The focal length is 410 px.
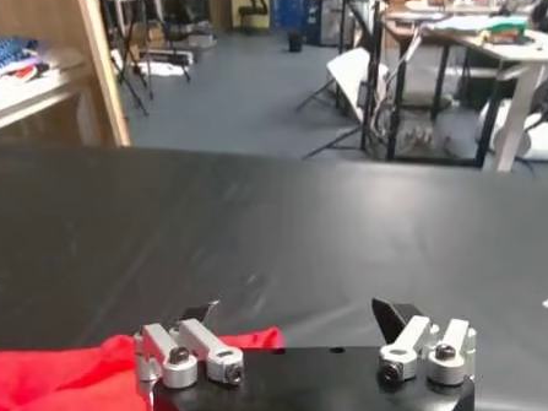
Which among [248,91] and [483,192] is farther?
[248,91]

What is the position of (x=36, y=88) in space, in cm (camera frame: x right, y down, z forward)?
(-56.9, -27.8, 96.9)

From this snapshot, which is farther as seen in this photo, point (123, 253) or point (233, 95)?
point (233, 95)

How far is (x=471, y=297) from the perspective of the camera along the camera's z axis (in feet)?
1.069

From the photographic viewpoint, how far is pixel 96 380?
244 millimetres

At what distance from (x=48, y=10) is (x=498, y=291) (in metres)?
1.523

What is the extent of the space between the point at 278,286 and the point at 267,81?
13.634ft

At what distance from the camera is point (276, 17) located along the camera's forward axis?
280.38 inches

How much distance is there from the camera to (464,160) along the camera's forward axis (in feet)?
7.942

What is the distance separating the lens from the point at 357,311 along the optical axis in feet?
1.031

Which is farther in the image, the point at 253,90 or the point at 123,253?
the point at 253,90

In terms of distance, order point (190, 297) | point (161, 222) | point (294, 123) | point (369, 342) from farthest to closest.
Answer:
point (294, 123), point (161, 222), point (190, 297), point (369, 342)

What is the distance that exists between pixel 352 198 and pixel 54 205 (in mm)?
340

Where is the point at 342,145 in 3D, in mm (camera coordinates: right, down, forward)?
(456, -397, 2684)

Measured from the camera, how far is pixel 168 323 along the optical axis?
30.6 cm

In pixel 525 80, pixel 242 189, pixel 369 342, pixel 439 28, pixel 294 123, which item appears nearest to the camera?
pixel 369 342

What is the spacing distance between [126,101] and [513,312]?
381.3 cm

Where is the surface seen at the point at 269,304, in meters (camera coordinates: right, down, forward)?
(-0.004, 0.080, 0.322)

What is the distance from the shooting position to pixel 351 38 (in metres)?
5.840

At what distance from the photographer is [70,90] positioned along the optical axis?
1095mm

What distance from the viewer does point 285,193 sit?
475 mm

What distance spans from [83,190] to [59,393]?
30.5 centimetres

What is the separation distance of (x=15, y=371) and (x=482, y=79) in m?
3.896
